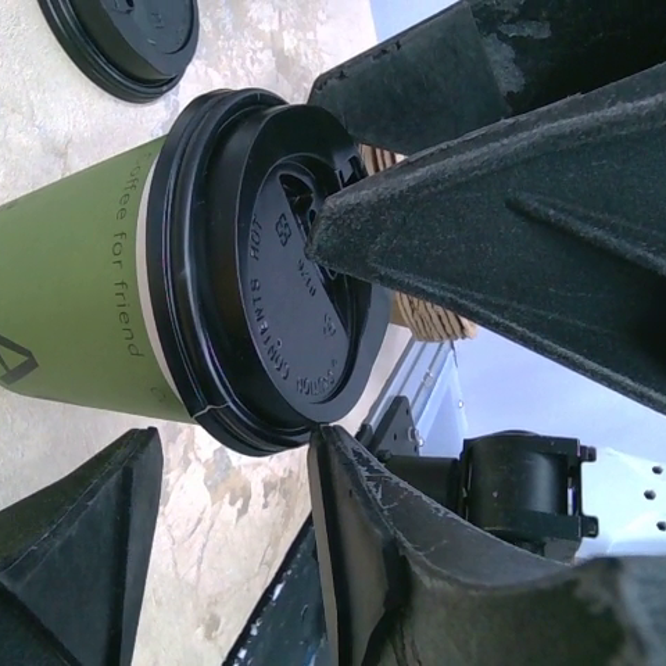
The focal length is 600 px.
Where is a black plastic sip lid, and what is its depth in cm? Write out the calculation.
Pixel: (269, 325)
Endpoints: (229, 92), (299, 444)
Size in pixels = √((299 - 229)² + (444 - 92)²) = 359 px
Physical size ≈ 8.0 cm
Distance from the camera = focal length · physical size / size in pixels = 600 · 8.0 / 359 = 13.4 cm
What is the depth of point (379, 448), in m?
0.473
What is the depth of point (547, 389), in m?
0.680
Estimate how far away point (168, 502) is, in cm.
27.4
